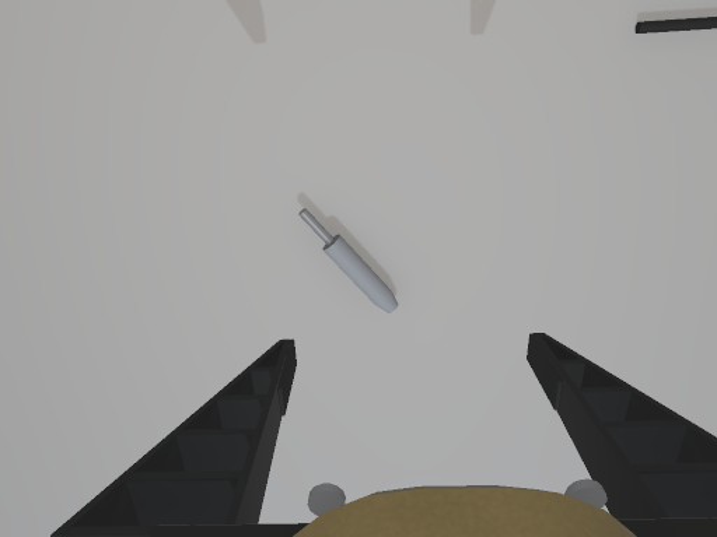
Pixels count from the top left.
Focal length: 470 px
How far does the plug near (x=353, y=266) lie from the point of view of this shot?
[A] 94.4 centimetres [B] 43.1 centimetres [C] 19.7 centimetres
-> C
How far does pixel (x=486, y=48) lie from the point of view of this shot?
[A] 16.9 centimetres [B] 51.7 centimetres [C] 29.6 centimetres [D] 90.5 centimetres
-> A
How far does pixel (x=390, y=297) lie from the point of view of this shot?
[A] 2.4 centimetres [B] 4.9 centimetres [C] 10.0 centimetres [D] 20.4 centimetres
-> D
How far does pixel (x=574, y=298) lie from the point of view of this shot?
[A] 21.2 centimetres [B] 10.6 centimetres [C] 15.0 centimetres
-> A
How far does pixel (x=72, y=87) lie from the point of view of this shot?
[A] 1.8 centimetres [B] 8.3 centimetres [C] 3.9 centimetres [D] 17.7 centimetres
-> D
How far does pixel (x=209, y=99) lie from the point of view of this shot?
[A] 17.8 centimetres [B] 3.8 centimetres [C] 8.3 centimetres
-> A
